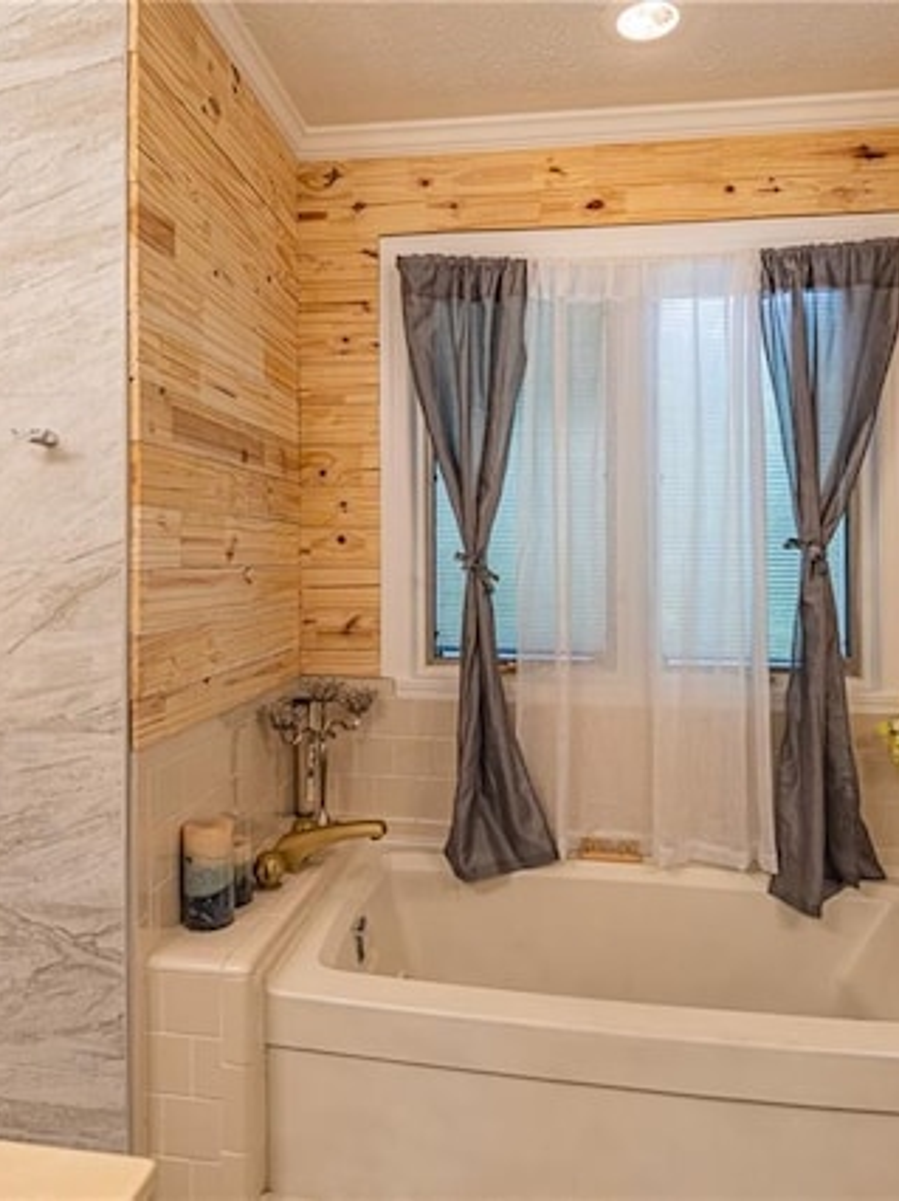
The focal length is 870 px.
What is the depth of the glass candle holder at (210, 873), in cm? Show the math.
Edge pixels: (207, 818), (207, 931)
Physical size: about 21.7 cm
Size in the image = 931 - 818 = 113 px
Depth = focal length * physical size / size in the image = 870 * 21.7 / 113 = 167.1 cm
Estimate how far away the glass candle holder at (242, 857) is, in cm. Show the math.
Edge pixels: (239, 817), (241, 908)
Physical size: about 19.4 cm
Size in the image = sqrt((241 - 239)^2 + (908 - 817)^2) = 91 px
Depth = focal length * physical size / size in the image = 870 * 19.4 / 91 = 185.5 cm
